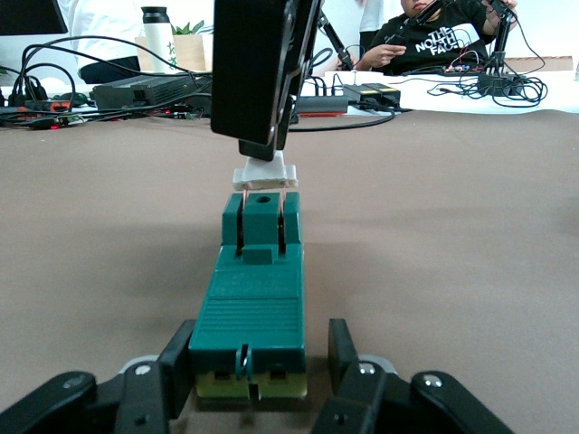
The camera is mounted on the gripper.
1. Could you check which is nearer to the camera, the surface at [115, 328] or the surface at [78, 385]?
surface at [78, 385]
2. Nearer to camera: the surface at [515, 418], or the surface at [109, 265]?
surface at [515, 418]
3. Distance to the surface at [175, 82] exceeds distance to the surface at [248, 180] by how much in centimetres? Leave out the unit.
49.3
